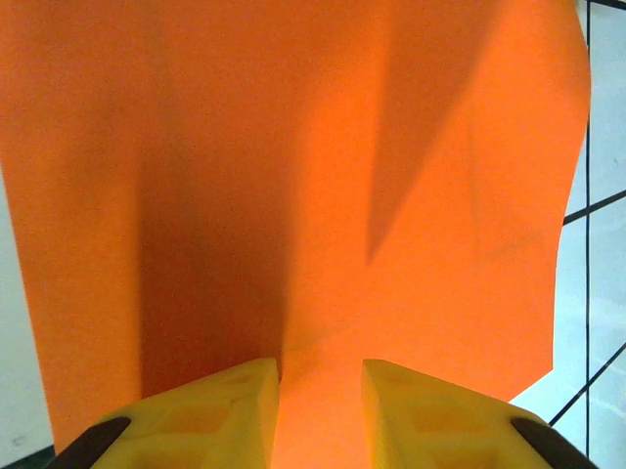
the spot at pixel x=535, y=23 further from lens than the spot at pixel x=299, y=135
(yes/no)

yes

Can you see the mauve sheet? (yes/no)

no

